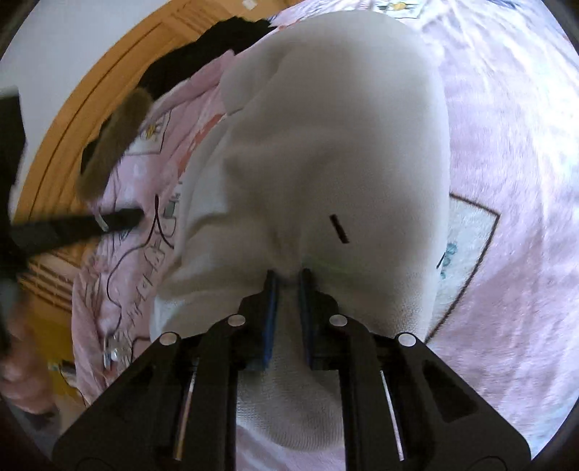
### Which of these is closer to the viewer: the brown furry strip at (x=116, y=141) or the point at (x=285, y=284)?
The point at (x=285, y=284) is closer.

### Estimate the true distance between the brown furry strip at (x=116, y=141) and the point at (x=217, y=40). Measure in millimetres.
approx 558 millimetres

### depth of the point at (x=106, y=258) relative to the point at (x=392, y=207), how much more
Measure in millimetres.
Looks like 420 millimetres.

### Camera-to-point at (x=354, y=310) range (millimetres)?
It's roughly 102 millimetres from the lens.

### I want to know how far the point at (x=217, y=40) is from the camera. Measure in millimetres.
The point at (x=217, y=40) sits about 627 millimetres away.

